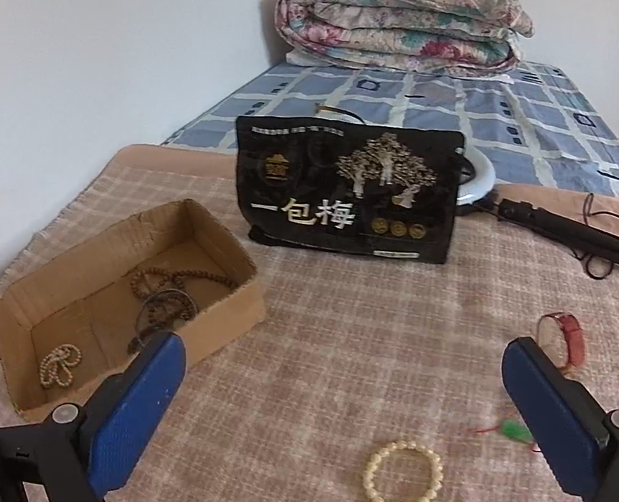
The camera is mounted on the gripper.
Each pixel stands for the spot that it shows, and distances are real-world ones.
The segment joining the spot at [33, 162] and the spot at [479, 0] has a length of forty-two inches.
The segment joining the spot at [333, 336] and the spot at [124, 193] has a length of seventeen inches.
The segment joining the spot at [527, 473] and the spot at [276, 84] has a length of forty inches.
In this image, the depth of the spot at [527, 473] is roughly nine inches.
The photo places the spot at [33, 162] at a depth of eighteen inches.
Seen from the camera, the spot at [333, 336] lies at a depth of fourteen inches.
